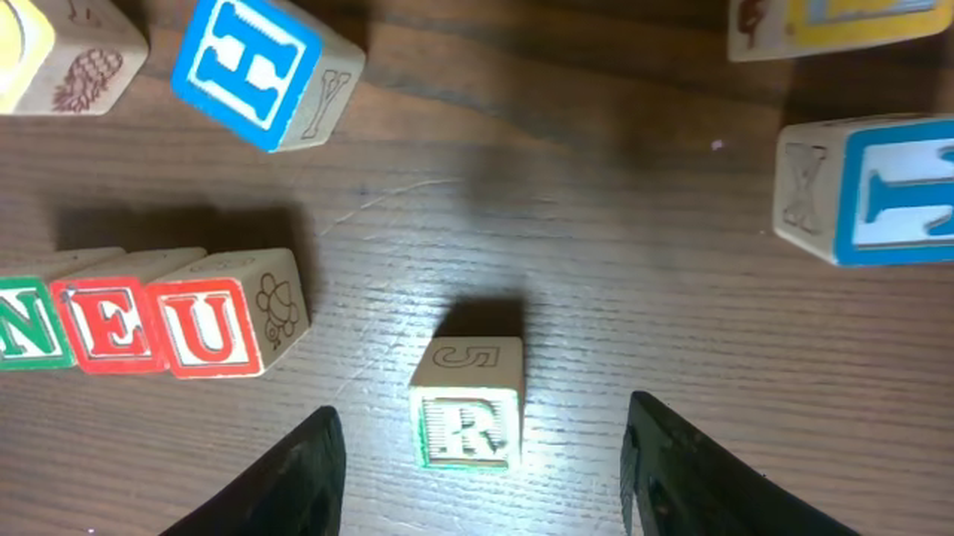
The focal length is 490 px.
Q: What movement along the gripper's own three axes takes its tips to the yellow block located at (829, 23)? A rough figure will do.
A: right 70 mm, then up 75 mm, then forward 34 mm
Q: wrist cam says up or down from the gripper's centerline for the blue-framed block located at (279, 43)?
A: up
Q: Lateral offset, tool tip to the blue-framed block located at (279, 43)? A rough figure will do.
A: left 44 mm
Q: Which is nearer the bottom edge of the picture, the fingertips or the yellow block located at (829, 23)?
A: the fingertips
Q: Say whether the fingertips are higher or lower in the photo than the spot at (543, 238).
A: lower
